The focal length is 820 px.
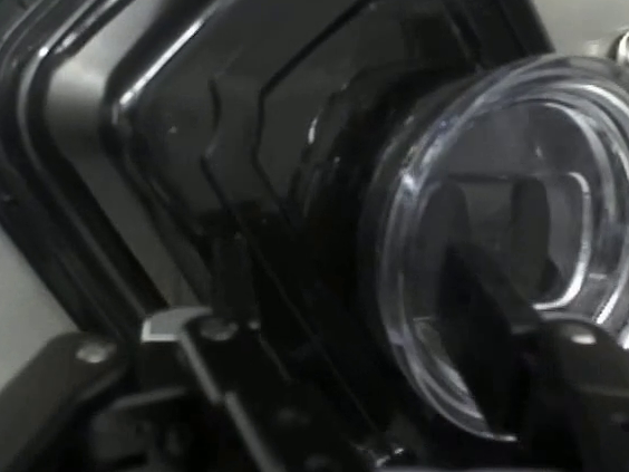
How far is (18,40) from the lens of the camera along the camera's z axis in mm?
164

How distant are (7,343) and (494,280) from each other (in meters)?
0.120

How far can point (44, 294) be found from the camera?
0.668ft

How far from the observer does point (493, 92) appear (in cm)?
16.8

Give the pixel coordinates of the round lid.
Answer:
(548, 181)

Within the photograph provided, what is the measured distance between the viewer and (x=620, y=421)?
104 millimetres

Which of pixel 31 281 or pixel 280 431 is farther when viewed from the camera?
pixel 31 281

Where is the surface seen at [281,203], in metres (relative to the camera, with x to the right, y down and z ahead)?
(-0.007, -0.007, 0.167)

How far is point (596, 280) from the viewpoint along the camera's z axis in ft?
0.656

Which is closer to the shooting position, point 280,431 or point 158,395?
point 280,431

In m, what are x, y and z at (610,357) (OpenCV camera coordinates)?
(0.043, 0.018, 0.129)

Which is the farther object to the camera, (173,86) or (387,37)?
(387,37)

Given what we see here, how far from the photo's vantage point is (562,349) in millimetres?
129

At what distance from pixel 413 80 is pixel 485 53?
25mm

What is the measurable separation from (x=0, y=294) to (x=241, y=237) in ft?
0.243

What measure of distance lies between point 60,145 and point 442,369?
92 millimetres

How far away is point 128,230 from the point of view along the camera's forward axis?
0.162 metres

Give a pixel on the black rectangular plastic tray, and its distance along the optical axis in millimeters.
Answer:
(219, 90), 153 millimeters

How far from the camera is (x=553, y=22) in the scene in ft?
0.934
